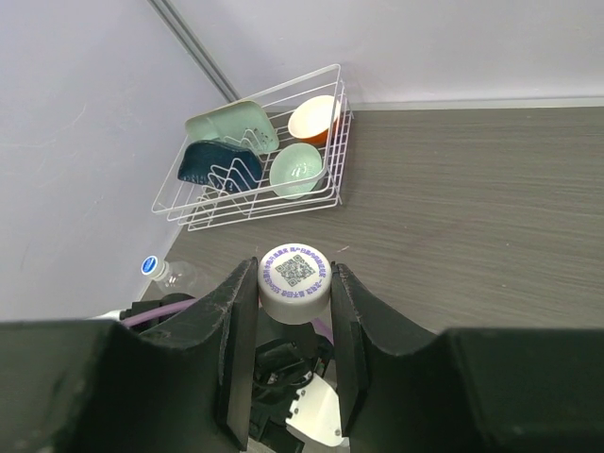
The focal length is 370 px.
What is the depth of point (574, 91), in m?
0.602
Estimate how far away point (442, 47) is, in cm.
64.1
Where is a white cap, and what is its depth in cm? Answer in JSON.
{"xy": [294, 279], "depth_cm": 13.7}
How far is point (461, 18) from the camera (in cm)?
58.4
